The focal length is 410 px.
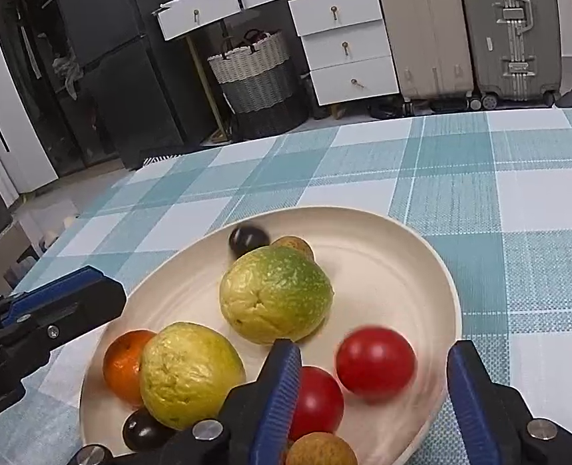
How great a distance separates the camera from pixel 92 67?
194.6 centimetres

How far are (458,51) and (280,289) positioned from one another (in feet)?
5.42

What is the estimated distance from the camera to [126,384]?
7.38 inches

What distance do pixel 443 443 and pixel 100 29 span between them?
2260 mm

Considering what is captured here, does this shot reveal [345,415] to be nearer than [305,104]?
Yes

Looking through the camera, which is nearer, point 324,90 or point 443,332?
point 443,332

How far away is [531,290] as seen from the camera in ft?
0.59

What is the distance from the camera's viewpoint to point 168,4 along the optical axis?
167.6cm

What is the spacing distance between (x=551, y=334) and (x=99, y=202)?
55.0 centimetres

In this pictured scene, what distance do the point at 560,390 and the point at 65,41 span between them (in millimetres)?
2777

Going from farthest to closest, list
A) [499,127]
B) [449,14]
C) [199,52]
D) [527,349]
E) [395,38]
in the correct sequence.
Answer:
[199,52] → [395,38] → [449,14] → [499,127] → [527,349]

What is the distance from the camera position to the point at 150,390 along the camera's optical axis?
158 millimetres

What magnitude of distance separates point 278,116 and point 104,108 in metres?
1.06

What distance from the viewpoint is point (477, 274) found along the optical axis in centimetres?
20.4

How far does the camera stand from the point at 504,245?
0.21 metres

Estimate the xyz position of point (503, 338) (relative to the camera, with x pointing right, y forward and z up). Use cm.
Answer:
(10.0, 16.6, -5.0)

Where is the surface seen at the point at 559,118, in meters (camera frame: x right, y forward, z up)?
(0.251, 0.311, 0.113)

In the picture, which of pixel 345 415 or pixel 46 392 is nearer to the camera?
pixel 345 415

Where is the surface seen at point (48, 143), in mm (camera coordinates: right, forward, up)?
(-1819, 2646, 664)

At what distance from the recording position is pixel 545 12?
121.1cm

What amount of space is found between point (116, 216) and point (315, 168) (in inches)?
9.87

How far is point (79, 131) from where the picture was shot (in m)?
2.47

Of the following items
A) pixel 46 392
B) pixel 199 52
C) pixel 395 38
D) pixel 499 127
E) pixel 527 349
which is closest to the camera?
pixel 527 349
